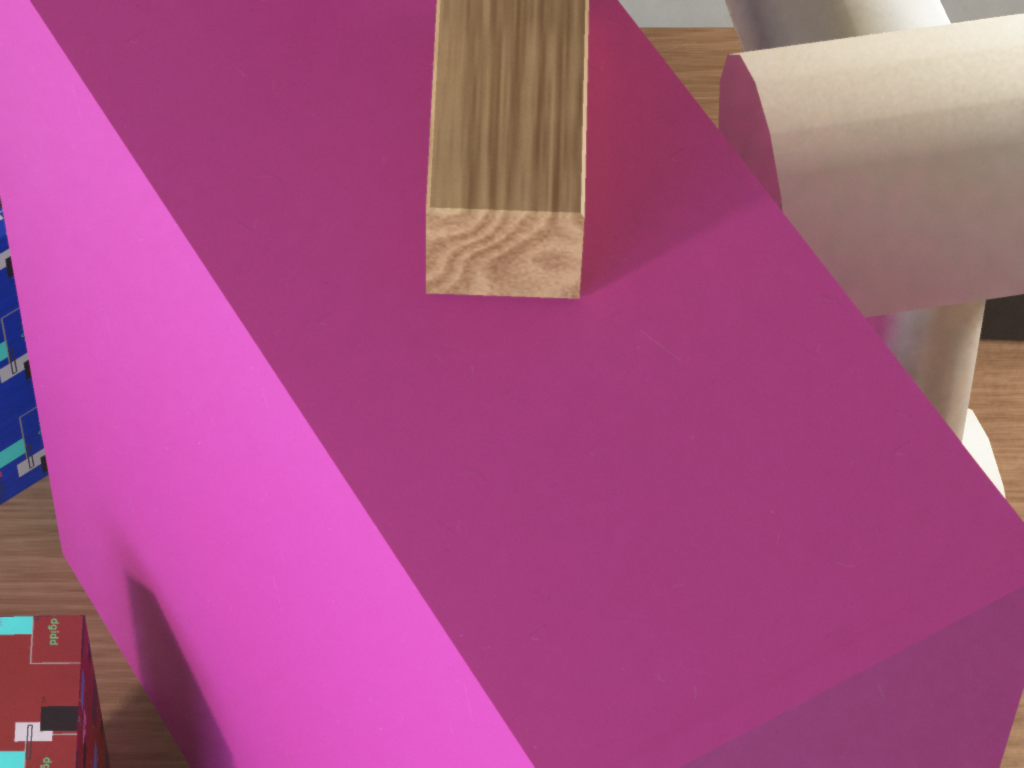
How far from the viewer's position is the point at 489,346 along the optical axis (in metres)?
1.18

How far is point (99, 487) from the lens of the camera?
1.55 m

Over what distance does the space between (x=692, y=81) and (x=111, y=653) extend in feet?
1.53

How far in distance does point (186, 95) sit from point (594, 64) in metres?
0.15

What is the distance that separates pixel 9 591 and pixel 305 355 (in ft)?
1.86

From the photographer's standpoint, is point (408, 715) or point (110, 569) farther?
point (110, 569)

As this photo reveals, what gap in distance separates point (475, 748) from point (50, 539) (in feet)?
2.01

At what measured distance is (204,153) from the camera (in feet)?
4.00

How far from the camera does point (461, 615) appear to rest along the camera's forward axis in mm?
1118

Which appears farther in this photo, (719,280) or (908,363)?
(908,363)

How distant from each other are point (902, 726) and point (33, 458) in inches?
26.23

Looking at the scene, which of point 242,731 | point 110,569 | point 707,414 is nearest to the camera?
point 707,414

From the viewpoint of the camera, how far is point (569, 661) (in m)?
1.11

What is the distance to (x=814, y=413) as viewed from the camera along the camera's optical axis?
3.818ft

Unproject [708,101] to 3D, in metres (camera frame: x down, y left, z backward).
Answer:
(-0.154, -0.107, -1.877)

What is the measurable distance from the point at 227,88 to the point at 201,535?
0.23m

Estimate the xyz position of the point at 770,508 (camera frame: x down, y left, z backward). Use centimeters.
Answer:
(4.1, -8.6, -114.3)

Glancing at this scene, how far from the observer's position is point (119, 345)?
1.38 m

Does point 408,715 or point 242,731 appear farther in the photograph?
point 242,731

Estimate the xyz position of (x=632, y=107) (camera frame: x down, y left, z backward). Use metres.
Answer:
(-0.099, -0.043, -1.235)

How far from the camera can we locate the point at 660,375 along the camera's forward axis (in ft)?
3.84

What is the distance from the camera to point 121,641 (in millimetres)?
1668

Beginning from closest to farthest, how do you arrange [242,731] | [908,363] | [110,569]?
1. [908,363]
2. [242,731]
3. [110,569]
